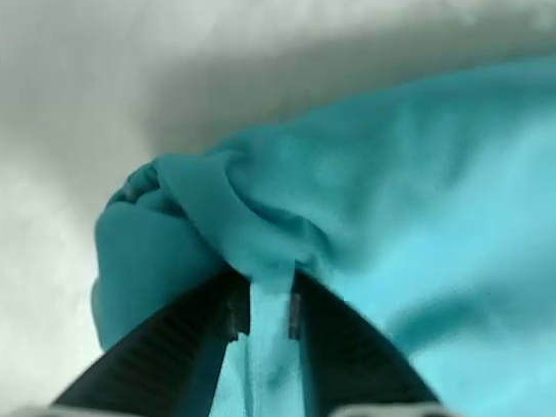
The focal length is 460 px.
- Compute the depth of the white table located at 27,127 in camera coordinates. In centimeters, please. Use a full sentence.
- The white table located at 27,127 is at a depth of 13.6 cm.
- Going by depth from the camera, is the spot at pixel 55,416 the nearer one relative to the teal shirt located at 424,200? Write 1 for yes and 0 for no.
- 1
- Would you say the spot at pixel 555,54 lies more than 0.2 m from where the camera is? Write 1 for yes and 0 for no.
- 0
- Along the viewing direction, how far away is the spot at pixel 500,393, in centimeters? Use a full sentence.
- Seen from the camera, the spot at pixel 500,393 lies at a depth of 16.5 cm.
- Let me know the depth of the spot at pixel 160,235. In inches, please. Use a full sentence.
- The distance between the lens and the spot at pixel 160,235 is 5.2 in.
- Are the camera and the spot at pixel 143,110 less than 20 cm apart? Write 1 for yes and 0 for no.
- 1
